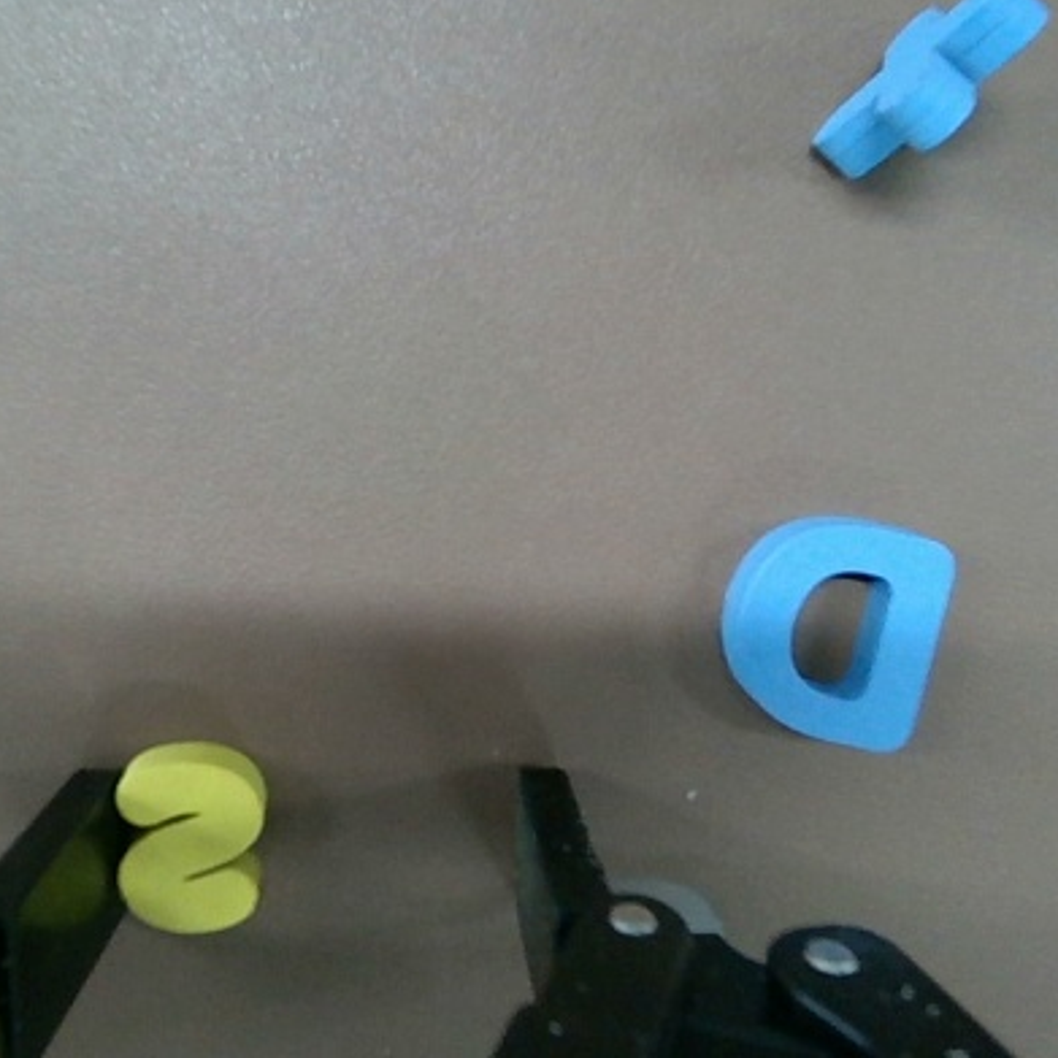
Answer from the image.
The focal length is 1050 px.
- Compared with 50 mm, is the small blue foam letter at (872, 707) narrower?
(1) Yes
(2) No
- 1
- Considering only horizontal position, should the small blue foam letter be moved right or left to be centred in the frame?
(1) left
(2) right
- 1
